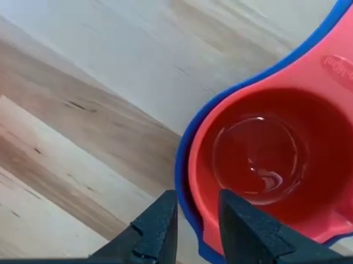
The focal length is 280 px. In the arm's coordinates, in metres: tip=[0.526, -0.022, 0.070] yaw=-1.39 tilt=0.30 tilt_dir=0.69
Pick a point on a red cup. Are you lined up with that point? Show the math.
Red cup: at (280, 161)
Spot straight below the gripper: (201, 195)
Error right in the image ~ 0.043 m
Error up in the image ~ 0.008 m
Image right, in the arm's axes = (cos(yaw), sin(yaw)) = (cos(-1.39), sin(-1.39)) = (0.180, -0.984)
Image up, in the arm's axes = (-sin(yaw), cos(yaw)) = (0.984, 0.180)
Move = error right * image right + error up * image up = 0.043 * (0.180, -0.984) + 0.008 * (0.984, 0.180) = (0.016, -0.041) m
Goal = tip + move = (0.526, -0.022) + (0.016, -0.041) = (0.542, -0.063) m
Length of the move = sqrt(0.016**2 + (-0.041)**2) = 0.044 m
Lined up (within 0.02 m)? 0.044 >= 0.02, so no
